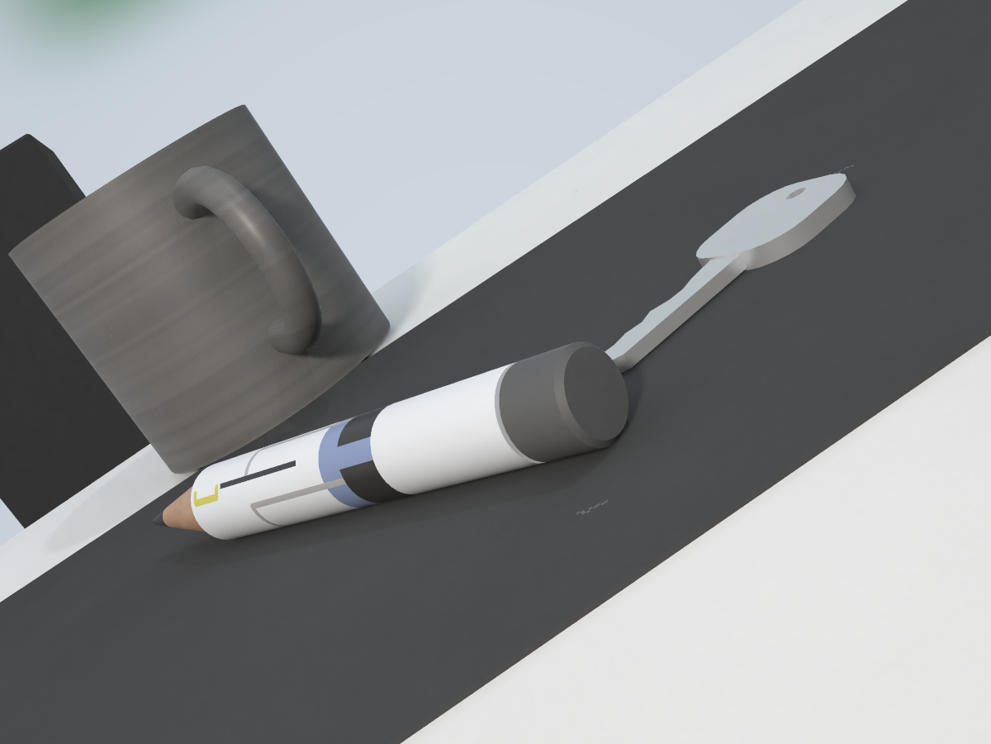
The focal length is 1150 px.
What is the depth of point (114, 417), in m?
1.905
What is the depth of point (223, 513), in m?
0.225
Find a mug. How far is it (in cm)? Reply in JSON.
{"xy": [205, 292], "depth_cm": 30.8}
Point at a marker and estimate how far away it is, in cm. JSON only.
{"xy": [415, 445], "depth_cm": 18.3}
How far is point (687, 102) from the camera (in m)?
0.412
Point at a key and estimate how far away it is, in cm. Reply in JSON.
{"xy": [741, 252], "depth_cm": 20.3}
